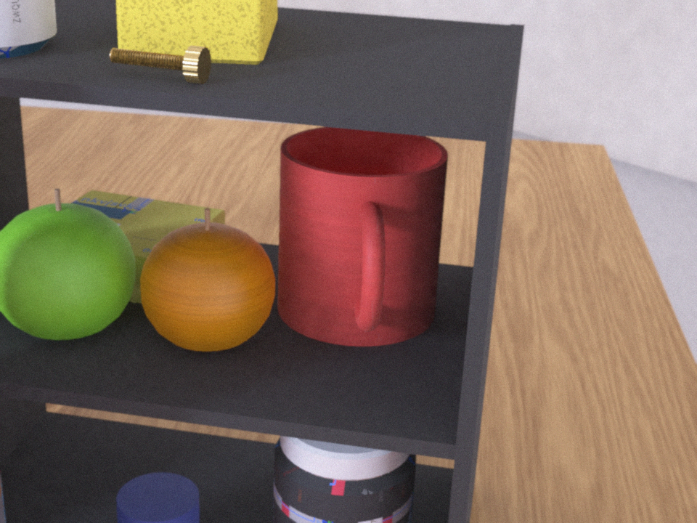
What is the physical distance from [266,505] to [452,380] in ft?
0.61

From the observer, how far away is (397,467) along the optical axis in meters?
0.51

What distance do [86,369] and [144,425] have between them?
0.22 m

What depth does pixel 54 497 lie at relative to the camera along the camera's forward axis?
2.025 ft

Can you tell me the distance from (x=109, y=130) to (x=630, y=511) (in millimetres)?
859

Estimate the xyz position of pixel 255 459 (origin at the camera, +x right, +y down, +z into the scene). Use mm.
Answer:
(-58, 123, 661)

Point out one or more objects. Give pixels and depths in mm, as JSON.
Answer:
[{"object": "mug", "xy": [335, 230], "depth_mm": 490}]

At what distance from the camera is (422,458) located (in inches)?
26.89

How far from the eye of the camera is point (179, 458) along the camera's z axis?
65.8 centimetres

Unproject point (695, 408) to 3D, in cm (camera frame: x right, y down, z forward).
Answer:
(24.6, 10.4, 75.4)

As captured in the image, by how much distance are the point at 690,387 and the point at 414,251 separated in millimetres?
368

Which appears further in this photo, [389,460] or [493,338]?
[493,338]

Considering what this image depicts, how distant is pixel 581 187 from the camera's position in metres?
1.18

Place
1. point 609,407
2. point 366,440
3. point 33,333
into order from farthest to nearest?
point 609,407 > point 33,333 > point 366,440

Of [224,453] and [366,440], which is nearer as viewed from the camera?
[366,440]

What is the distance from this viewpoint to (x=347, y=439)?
44.7 cm

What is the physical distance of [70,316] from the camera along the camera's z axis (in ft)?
1.57

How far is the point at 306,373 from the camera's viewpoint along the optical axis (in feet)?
1.60
